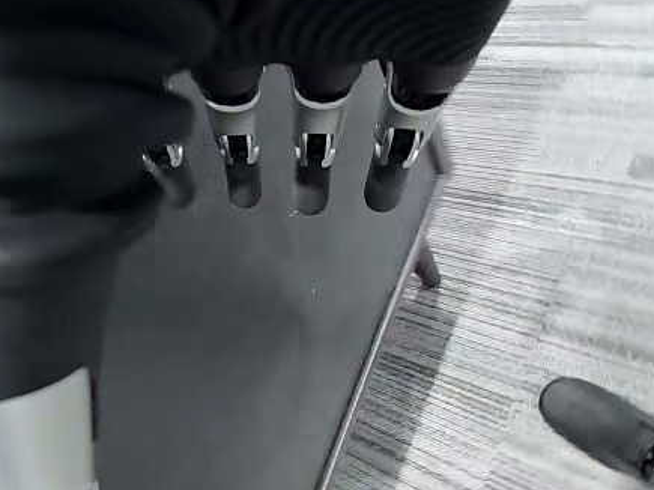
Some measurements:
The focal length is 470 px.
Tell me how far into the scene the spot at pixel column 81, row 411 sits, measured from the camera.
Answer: about 73 mm
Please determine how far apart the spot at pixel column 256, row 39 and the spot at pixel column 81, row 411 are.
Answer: about 68 mm
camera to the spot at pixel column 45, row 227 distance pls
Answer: about 60 mm
